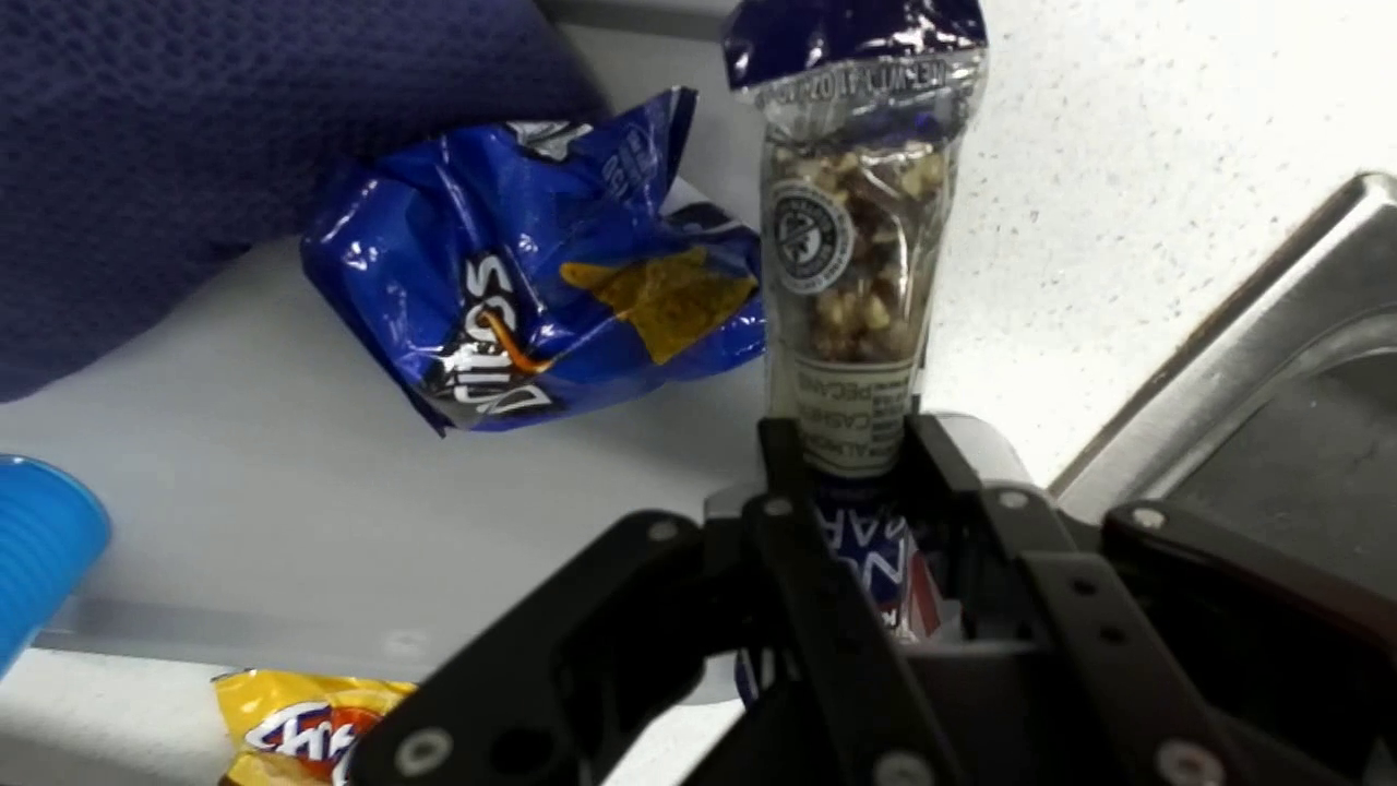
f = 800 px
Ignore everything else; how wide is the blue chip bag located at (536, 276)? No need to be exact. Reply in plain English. The span of the blue chip bag located at (536, 276) from edge to edge is 11 centimeters.
